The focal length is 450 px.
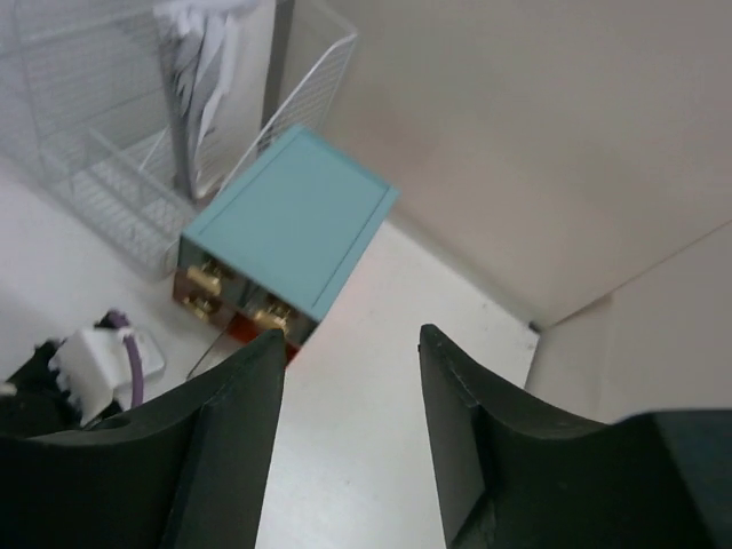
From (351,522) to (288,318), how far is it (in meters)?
0.24

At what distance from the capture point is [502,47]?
525 mm

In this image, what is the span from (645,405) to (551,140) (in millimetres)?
328

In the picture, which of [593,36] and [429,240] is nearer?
[593,36]

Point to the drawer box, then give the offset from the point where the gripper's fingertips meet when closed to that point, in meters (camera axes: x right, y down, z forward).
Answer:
[292,223], offset (-0.077, -0.078, 0.343)

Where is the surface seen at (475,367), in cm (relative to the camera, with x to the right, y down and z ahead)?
(2.5, 2.1, 10.5)

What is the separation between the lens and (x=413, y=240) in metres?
0.76

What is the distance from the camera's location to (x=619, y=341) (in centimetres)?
57.6

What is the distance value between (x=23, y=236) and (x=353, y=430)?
17.65 inches

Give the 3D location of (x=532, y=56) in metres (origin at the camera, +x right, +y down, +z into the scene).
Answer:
(0.189, -0.255, 0.516)

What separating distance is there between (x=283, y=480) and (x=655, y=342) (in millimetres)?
450

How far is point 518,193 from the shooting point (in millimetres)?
638

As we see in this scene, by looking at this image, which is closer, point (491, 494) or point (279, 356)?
point (491, 494)

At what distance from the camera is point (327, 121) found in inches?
27.95

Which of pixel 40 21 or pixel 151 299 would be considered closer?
pixel 151 299

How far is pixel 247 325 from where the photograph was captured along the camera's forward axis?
0.52m

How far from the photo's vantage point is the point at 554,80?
0.52 metres

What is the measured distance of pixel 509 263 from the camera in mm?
725
